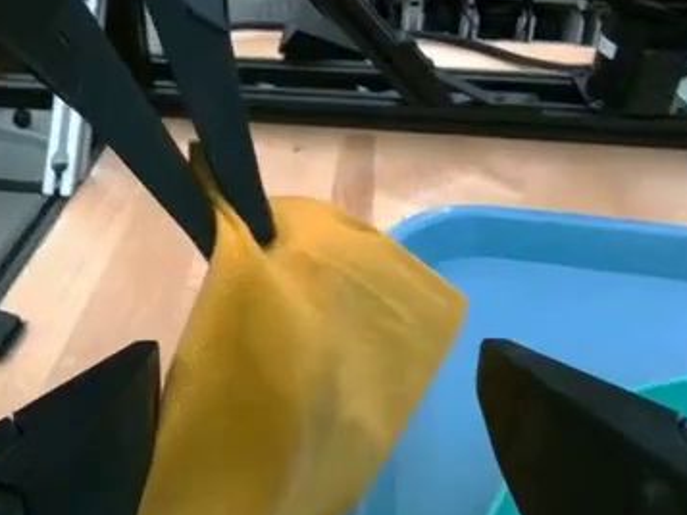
Say whether the hanging napkin seen at (293, 387) is less than 2.3 cm from the pincer tips. Reply YES or NO. Answer: YES
